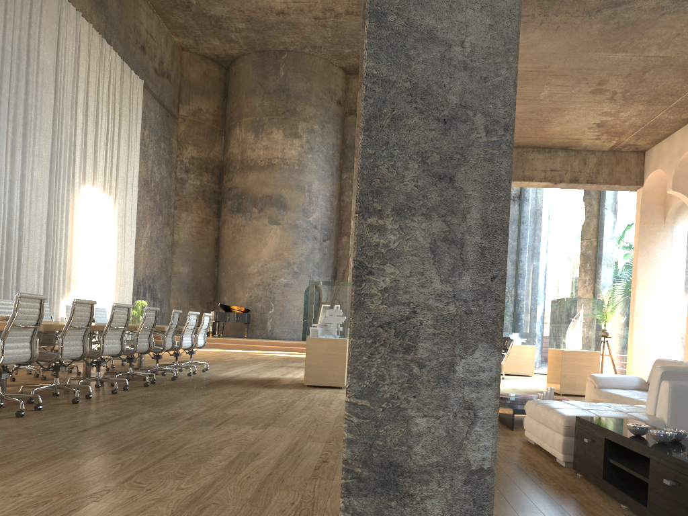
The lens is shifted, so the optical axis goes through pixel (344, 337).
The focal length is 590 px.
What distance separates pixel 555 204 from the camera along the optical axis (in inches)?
699

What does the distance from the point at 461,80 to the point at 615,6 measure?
4.66 meters

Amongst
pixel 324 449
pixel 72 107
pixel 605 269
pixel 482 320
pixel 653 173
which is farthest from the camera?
pixel 605 269

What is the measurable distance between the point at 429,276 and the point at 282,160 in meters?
22.4

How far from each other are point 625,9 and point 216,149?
21.3 metres

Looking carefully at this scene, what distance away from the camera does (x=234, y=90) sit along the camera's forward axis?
23846 millimetres

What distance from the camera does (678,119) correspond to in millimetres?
7781

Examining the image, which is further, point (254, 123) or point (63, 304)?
point (254, 123)

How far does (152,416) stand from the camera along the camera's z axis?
521 cm

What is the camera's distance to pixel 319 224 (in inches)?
930

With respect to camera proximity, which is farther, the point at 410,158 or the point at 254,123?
the point at 254,123

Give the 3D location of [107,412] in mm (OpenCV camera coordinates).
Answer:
(-2119, 673, 5298)

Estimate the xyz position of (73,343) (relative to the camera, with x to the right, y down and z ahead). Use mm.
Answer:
(-2713, 58, 5924)

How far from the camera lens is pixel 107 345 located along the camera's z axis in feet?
22.0

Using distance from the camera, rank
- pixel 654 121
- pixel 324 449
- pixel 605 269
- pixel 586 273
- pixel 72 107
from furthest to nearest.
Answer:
pixel 605 269, pixel 72 107, pixel 586 273, pixel 654 121, pixel 324 449

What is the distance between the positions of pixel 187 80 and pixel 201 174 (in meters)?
3.66

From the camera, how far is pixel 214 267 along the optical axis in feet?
81.3

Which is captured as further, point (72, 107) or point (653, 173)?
point (72, 107)

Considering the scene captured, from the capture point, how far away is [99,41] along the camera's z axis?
16.3m

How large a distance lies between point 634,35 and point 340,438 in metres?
4.80

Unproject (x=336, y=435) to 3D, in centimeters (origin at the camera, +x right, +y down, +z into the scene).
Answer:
(-6, 79, 475)

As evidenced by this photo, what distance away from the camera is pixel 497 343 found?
171 centimetres

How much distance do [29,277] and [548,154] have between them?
11.5 metres
